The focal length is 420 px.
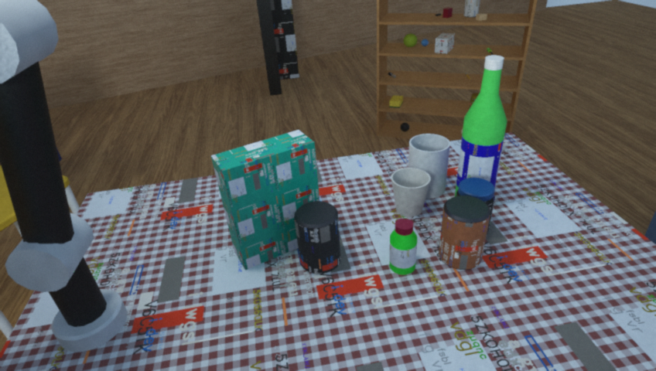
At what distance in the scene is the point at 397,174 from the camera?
863 millimetres

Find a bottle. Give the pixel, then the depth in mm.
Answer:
(483, 128), 762 mm

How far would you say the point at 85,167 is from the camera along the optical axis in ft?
8.245

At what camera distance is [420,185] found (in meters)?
0.869

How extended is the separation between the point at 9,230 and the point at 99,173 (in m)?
0.547

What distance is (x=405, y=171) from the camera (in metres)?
0.869

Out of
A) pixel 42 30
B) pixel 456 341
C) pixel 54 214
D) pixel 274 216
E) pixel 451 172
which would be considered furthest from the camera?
pixel 451 172

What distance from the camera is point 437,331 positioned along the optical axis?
0.623 meters

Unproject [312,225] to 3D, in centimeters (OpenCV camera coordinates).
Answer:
(-2.4, 6.4, 67.7)

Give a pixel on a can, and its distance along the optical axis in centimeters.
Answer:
(463,232), 67.6 centimeters

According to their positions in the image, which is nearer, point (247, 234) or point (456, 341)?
point (456, 341)

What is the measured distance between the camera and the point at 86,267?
612 millimetres

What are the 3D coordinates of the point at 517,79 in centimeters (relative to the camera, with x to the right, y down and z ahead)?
(101.2, -56.7, 224.1)

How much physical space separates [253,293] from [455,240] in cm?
34.8

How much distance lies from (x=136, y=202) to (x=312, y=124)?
193.5 centimetres

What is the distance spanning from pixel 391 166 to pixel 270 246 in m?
0.405

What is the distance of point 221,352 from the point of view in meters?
0.616

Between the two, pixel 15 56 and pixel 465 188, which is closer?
pixel 15 56

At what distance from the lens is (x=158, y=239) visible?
84.5 centimetres
